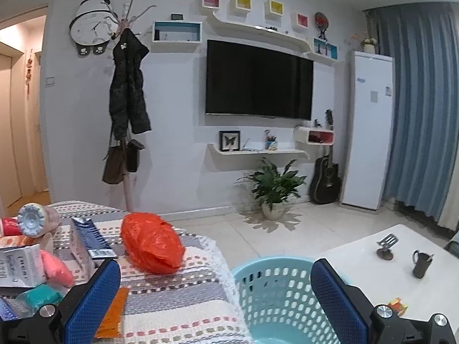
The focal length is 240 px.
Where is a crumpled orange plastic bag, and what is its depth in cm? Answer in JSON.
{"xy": [152, 242], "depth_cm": 29.8}
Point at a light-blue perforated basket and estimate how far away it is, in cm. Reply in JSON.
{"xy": [291, 305], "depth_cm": 51.4}
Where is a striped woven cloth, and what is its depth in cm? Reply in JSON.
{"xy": [158, 335], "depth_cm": 22.5}
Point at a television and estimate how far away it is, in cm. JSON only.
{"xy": [258, 80], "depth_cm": 184.2}
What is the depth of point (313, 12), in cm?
177.2
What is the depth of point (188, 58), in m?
1.641
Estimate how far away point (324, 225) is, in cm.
201.1
